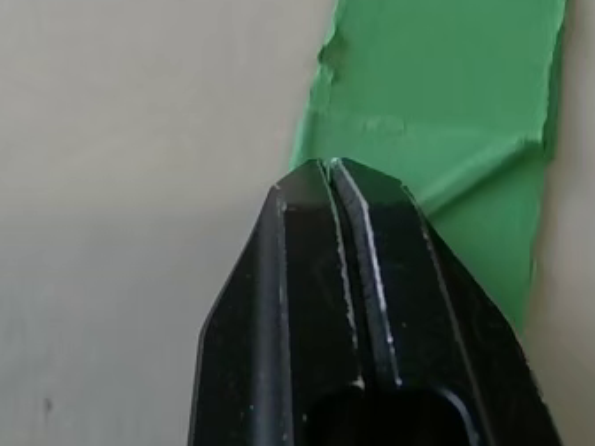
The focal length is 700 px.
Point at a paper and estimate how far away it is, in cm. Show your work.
Pixel: (438, 80)
Edges: (335, 15), (561, 51)
Apparent span = √((561 - 335)² + (51 - 15)²) = 229 px
Actual span ≈ 3.7 cm
Distance = focal length · actual span / apparent span = 700 · 3.7 / 229 = 11.3 cm
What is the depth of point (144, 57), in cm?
12.0
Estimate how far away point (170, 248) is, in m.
0.11
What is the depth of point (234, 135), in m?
0.11
